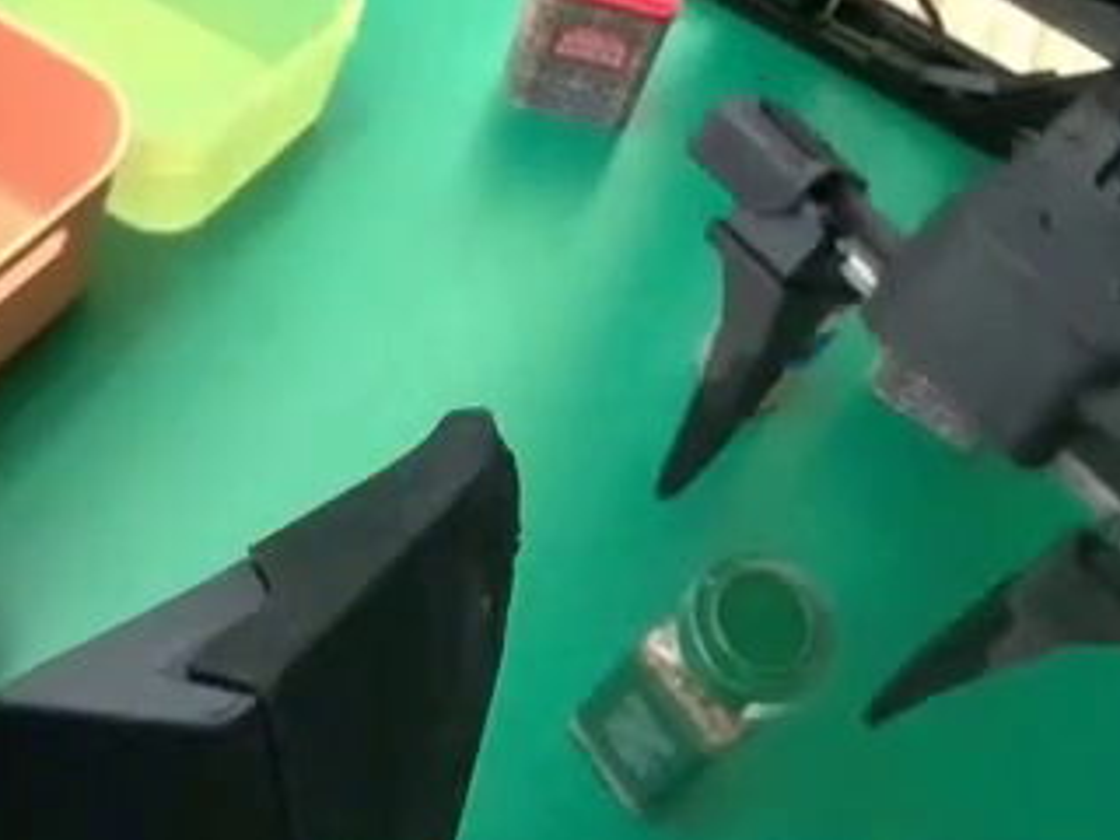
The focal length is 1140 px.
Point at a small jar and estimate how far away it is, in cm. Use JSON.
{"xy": [729, 659], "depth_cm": 31.0}
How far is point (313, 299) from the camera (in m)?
0.45
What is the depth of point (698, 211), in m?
0.57
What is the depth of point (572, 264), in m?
0.52
